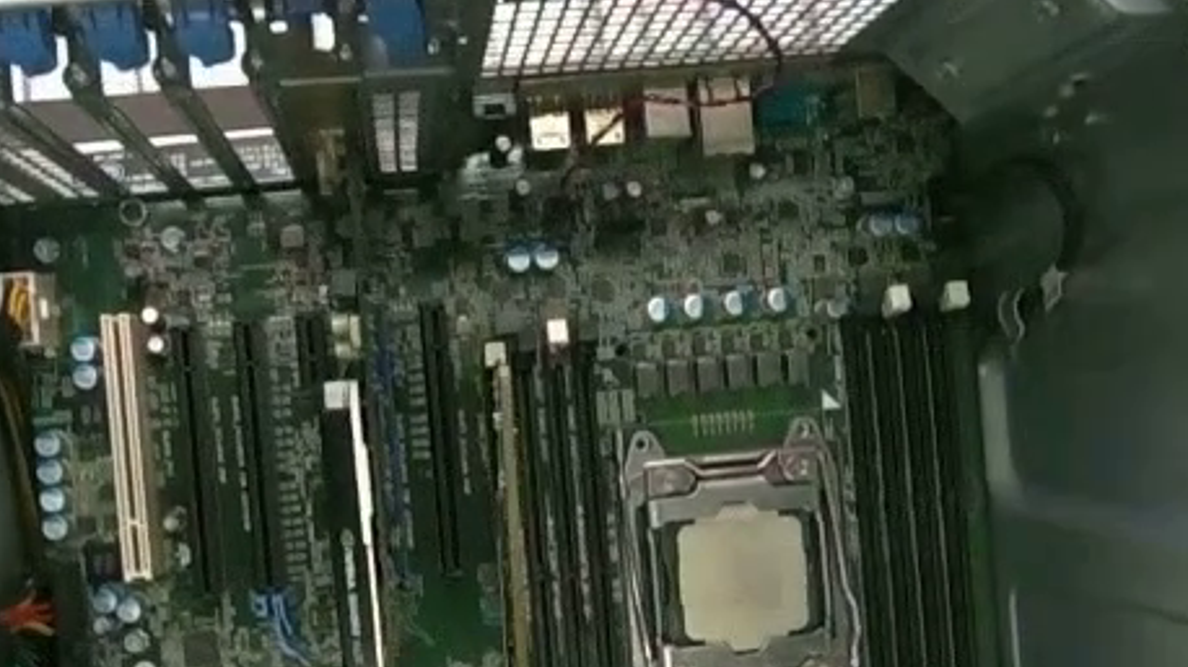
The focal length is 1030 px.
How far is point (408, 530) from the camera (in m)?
0.35
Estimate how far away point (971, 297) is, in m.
0.36
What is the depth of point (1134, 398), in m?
0.28
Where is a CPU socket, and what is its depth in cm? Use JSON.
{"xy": [740, 585], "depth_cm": 34.4}
